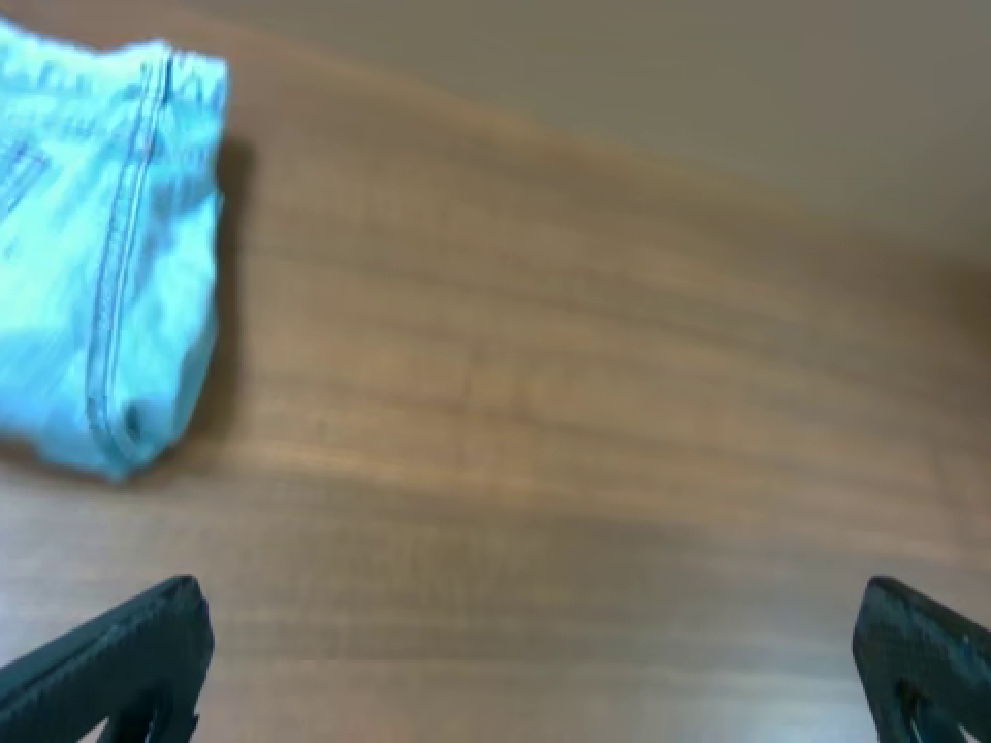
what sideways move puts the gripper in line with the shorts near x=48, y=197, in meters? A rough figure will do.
0.22 to the left
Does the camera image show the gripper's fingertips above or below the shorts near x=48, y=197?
below
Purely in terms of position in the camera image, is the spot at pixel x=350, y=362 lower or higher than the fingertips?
higher
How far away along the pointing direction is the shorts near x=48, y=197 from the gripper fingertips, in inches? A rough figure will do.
9
